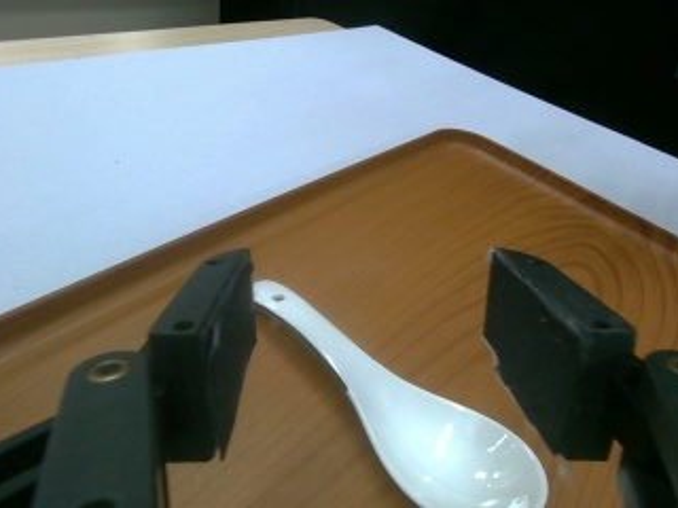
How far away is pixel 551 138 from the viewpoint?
0.442 m

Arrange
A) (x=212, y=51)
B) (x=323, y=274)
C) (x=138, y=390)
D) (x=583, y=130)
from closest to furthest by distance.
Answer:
(x=138, y=390) → (x=323, y=274) → (x=212, y=51) → (x=583, y=130)

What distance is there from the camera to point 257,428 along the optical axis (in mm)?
159

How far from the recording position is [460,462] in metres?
0.150

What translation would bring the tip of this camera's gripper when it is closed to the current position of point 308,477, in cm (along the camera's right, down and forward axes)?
(-1.7, 6.6, 3.7)

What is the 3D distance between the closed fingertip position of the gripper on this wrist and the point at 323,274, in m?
0.113

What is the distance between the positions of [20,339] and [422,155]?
277 mm

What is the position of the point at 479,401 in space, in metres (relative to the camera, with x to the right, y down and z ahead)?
(0.057, 0.060, 0.189)

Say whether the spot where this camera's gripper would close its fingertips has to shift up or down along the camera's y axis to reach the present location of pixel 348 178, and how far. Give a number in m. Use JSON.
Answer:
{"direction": "up", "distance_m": 0.055}

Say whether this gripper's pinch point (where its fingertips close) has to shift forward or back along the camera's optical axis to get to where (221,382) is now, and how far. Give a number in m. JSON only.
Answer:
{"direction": "back", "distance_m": 0.036}

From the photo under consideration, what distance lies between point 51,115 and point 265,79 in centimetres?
17.8

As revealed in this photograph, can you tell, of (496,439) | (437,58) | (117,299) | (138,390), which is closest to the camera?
(138,390)

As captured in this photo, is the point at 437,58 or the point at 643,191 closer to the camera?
the point at 643,191

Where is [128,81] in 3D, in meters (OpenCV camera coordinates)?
(-0.159, -0.130, 0.340)

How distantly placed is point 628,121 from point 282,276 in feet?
2.702

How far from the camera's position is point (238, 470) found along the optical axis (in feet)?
0.483

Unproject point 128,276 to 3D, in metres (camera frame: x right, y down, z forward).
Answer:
(-0.089, 0.009, 0.191)

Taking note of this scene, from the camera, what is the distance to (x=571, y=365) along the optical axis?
7.4cm

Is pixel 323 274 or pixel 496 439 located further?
pixel 323 274

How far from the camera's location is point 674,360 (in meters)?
0.069

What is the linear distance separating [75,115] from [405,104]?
273 millimetres

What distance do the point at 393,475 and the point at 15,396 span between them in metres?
0.126

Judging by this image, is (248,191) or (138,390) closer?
(138,390)

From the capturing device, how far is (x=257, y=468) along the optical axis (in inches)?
5.87

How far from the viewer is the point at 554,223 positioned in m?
0.313

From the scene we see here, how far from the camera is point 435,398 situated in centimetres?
16.9

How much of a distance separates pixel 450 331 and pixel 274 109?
0.231 m
